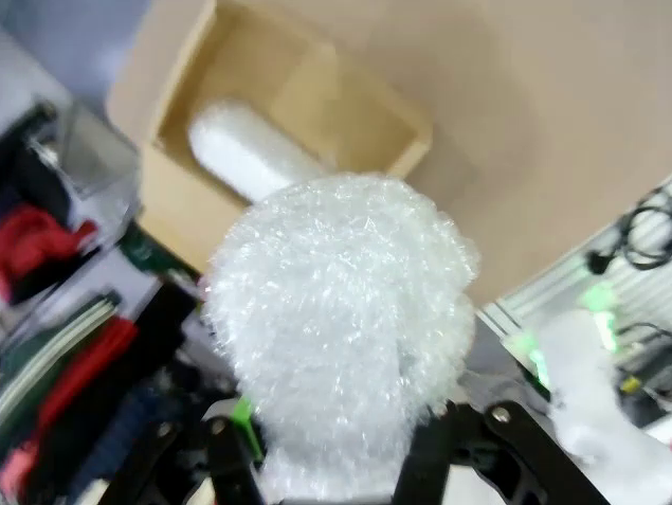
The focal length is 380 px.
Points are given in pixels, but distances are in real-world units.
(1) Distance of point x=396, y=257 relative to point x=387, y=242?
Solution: 0.4 cm
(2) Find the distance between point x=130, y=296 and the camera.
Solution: 208.1 cm
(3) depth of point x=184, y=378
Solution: 240.8 cm
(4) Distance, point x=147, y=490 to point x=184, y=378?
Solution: 265.9 cm
